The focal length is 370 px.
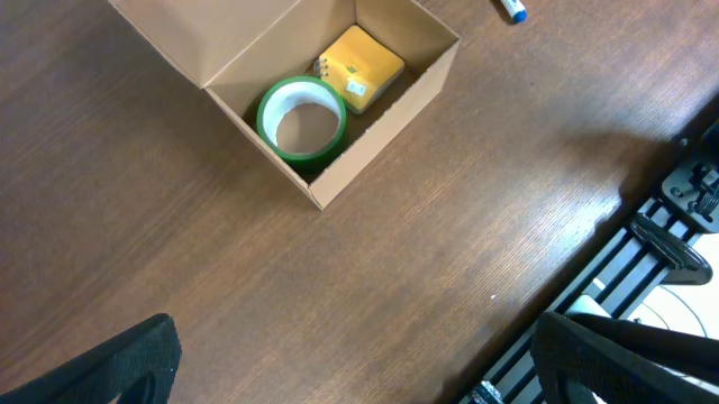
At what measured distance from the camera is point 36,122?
0.424 metres

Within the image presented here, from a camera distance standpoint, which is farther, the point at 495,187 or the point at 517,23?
the point at 517,23

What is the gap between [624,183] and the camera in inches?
15.40

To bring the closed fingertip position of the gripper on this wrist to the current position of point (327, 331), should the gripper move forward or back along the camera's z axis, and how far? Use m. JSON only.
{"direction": "forward", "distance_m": 0.277}

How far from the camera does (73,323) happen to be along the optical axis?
1.246 ft

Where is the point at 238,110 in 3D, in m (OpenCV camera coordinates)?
(-0.130, -0.099, 0.389)

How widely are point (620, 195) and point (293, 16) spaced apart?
38.4 centimetres

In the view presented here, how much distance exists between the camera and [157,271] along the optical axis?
0.388 meters

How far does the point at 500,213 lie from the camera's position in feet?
1.278

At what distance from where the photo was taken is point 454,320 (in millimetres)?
371

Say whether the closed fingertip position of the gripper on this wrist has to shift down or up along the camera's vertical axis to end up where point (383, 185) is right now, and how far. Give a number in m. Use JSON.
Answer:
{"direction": "up", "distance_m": 0.052}

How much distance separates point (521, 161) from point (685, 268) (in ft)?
0.599

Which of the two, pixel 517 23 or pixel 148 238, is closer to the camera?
pixel 148 238

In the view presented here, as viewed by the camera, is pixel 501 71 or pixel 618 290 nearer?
pixel 618 290

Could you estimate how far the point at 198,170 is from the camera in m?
0.408

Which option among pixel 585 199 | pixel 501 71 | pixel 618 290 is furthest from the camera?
pixel 501 71

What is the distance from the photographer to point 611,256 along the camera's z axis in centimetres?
36.4

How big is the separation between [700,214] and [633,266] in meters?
0.079

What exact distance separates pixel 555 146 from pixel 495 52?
13.0 cm

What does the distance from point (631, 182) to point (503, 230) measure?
151 mm

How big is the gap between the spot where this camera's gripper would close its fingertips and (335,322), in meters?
0.293

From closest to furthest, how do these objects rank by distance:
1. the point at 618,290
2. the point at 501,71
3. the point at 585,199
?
the point at 618,290
the point at 585,199
the point at 501,71

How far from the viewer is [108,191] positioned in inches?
15.97

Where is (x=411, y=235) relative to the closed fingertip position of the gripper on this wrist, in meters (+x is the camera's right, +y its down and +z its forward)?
(0.056, 0.001, 0.293)

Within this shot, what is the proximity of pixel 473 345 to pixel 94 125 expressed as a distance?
48.7 centimetres

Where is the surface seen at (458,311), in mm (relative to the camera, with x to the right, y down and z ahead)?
(101, 111, 372)

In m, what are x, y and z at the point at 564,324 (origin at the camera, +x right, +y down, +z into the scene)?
(0.047, 0.028, 0.083)
